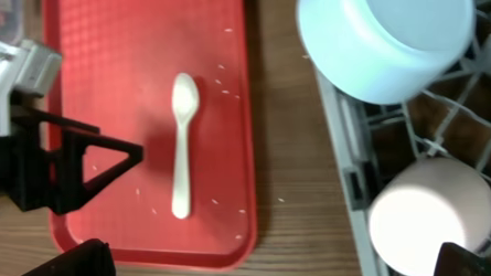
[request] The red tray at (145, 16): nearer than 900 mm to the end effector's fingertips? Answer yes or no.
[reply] yes
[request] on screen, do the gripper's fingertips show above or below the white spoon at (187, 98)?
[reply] below
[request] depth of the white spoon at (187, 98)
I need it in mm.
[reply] 391 mm
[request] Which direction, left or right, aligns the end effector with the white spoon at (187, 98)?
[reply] left
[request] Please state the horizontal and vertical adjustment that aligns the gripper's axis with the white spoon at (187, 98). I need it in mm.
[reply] 93 mm left and 63 mm down
